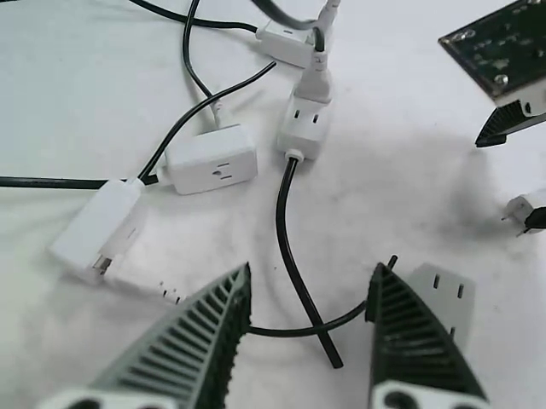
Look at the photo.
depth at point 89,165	24.1 centimetres
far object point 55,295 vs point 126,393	point 55,295
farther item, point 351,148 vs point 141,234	point 351,148
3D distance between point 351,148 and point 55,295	19.3 centimetres
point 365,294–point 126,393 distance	15.2 centimetres
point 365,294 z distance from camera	20.6 centimetres
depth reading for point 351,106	27.7 centimetres
